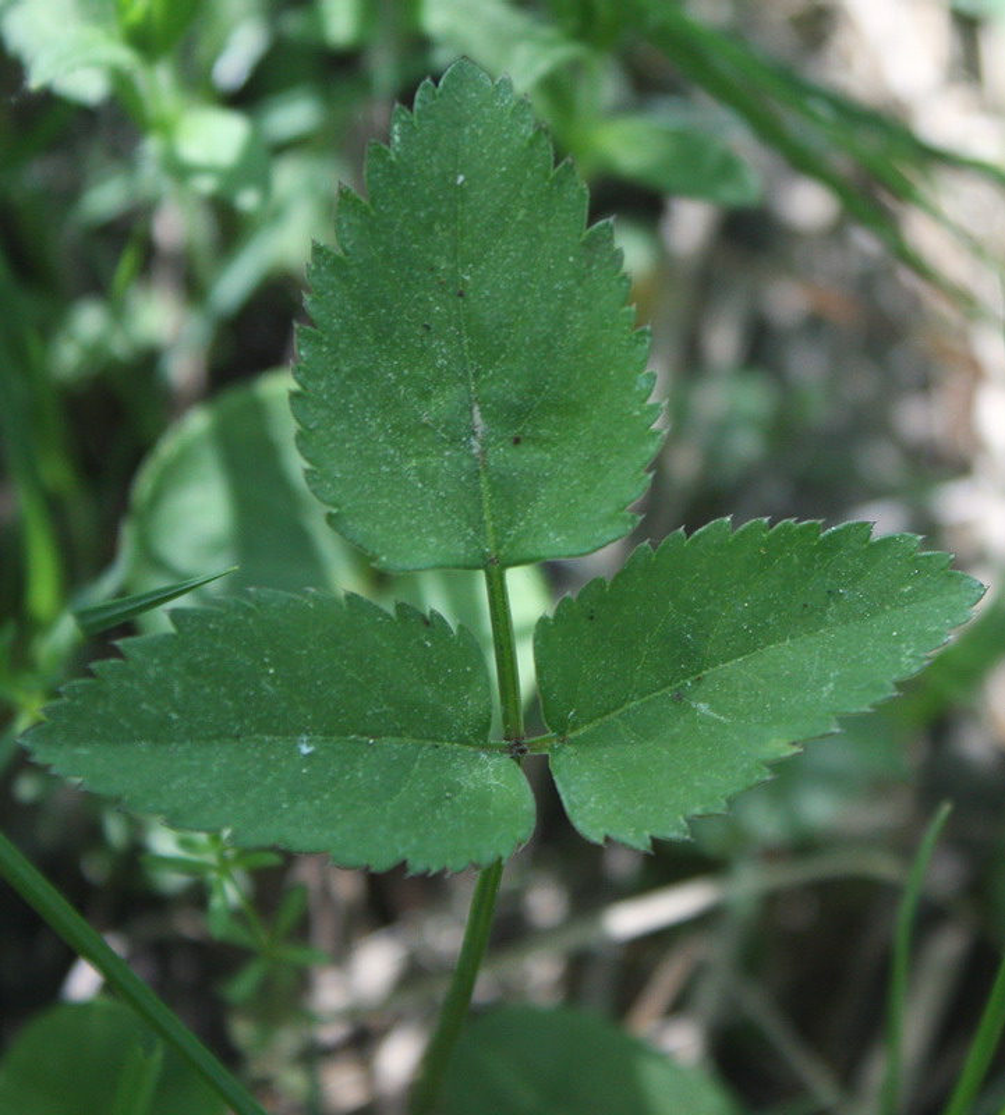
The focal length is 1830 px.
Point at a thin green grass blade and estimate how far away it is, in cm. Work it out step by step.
Position in the image: (138, 604)
Edge pixels: (78, 625), (236, 569)
Apparent size = √((236 − 78)² + (625 − 569)²) = 168 px
Actual size ≈ 1.9 cm
Distance from the camera = focal length × actual size ÷ apparent size = 1830 × 1.9 ÷ 168 = 20.7 cm
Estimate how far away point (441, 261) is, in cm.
19.5
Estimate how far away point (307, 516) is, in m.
0.28
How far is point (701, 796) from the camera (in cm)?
18.3
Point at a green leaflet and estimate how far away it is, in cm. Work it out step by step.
Position in the image: (473, 350)
Edge pixels: (456, 66), (485, 563)
Apparent size = √((485 − 456)² + (563 − 66)²) = 498 px
Actual size ≈ 5.3 cm
Distance from the camera = focal length × actual size ÷ apparent size = 1830 × 5.3 ÷ 498 = 19.5 cm
